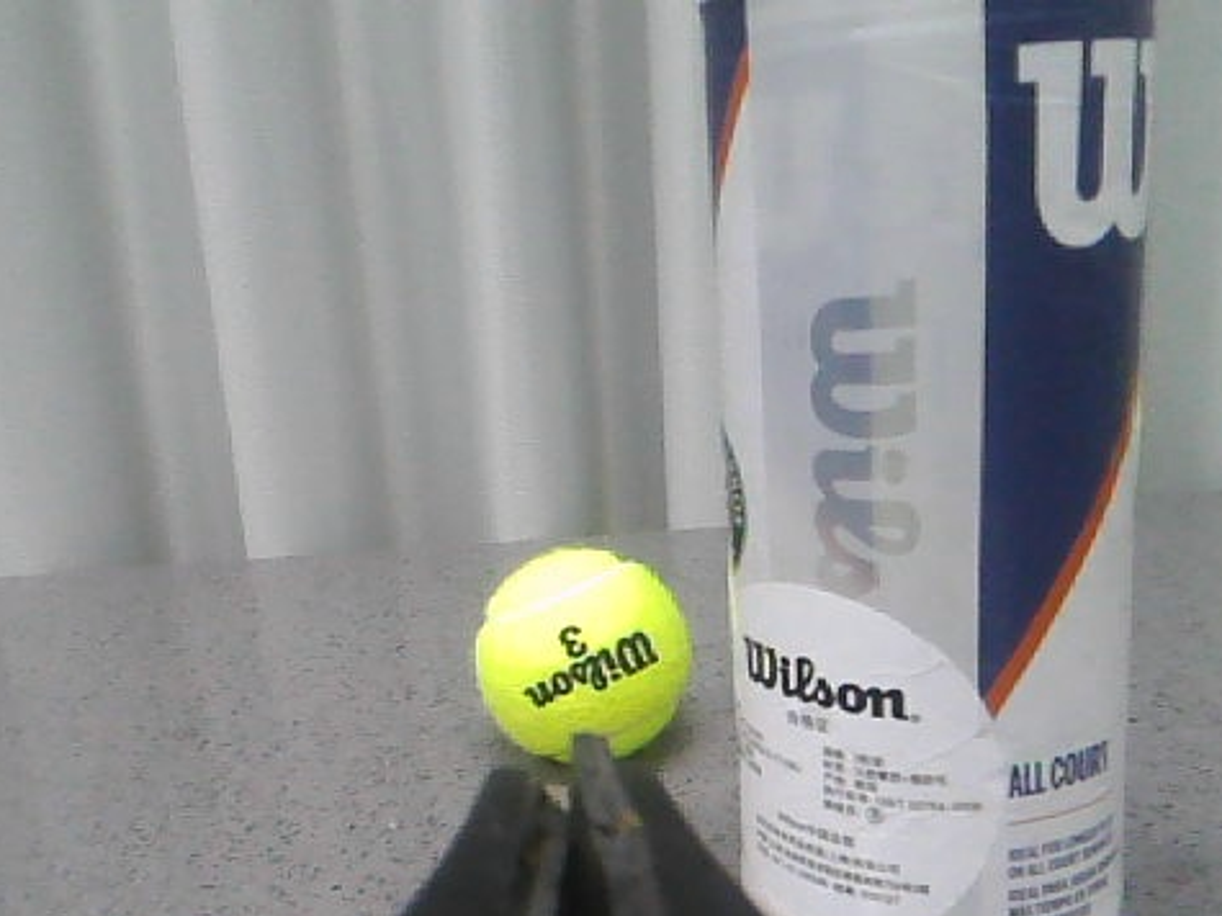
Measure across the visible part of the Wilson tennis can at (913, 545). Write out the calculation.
Physical size: about 6.9 cm
Edges: (731, 545), (1130, 545)
Apparent size = 1130 - 731 = 399 px
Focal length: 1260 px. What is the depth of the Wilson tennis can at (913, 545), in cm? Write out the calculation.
Distance = focal length * physical size / apparent size = 1260 * 6.9 / 399 = 21.8 cm
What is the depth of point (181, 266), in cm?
66.0
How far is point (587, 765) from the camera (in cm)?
11.5
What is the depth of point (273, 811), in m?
0.392
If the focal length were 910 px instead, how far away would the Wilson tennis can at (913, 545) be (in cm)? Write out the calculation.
Distance = focal length * physical size / apparent size = 910 * 6.9 / 399 = 15.7 cm
